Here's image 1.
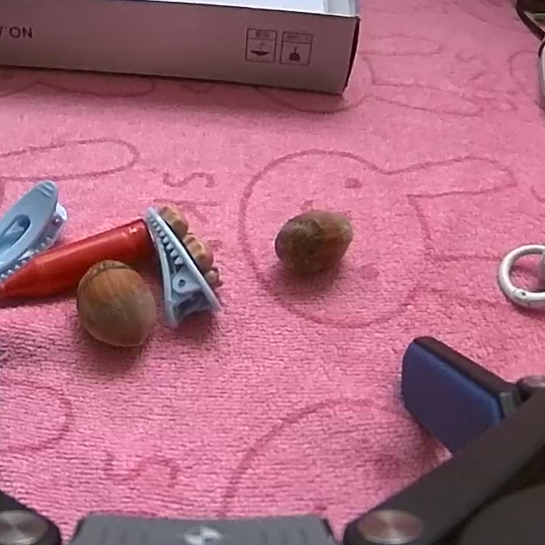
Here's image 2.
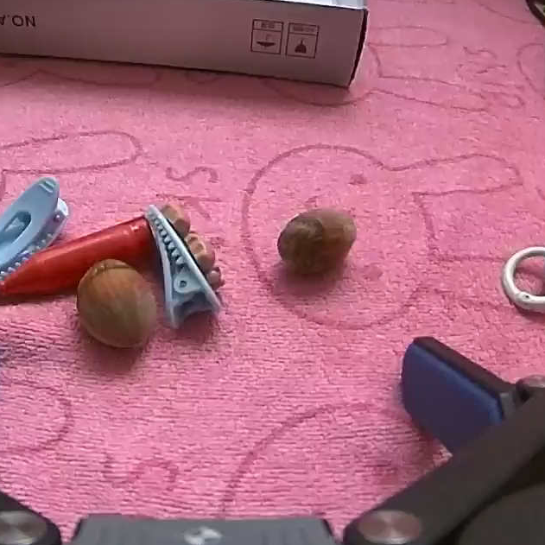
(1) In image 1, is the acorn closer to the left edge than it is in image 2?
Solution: yes
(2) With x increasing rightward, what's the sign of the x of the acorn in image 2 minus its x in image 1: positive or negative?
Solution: positive
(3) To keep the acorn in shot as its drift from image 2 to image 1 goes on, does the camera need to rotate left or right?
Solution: left
